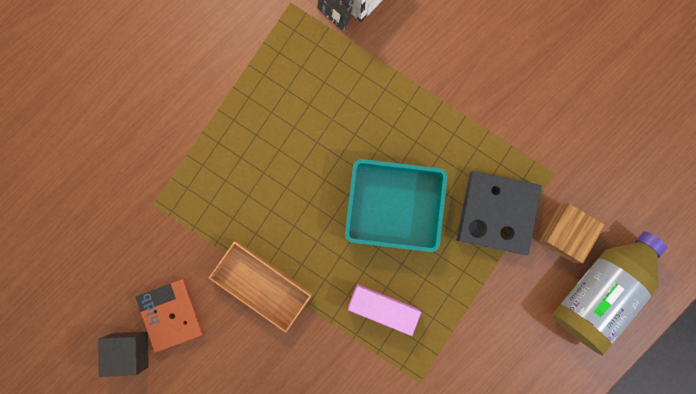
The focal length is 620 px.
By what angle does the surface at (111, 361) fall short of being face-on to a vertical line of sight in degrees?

0 degrees.

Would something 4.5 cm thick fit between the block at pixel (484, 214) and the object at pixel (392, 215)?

Nope.

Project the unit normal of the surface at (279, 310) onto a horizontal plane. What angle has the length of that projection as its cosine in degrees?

90 degrees.

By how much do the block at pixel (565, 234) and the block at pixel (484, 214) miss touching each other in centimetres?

1.3 cm.

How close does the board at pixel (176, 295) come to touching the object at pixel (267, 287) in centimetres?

3.1 cm.

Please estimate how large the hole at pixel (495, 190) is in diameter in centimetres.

1.1 cm.

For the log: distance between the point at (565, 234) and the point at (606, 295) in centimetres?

7.9 cm.

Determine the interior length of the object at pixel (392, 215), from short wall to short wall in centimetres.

9.8 cm.

